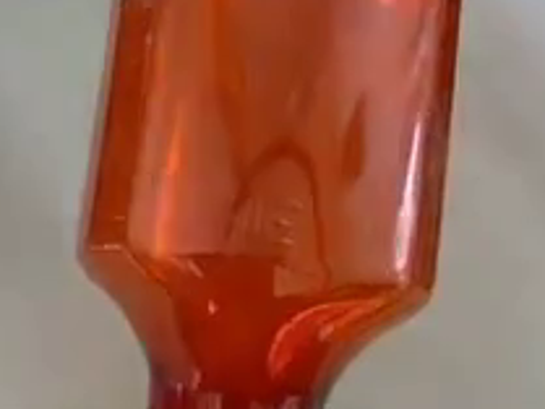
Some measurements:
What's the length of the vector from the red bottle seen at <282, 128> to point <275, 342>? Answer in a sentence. I get 2.2 cm.
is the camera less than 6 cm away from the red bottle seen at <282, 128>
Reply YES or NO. NO.
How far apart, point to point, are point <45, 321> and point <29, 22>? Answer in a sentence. I get 8.2 cm.
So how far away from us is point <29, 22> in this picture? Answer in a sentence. It's roughly 22.8 cm from the lens.
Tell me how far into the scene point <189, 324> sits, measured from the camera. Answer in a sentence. The camera is 8.9 cm from point <189, 324>.
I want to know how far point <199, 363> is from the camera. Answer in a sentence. Point <199, 363> sits about 8.9 cm away.
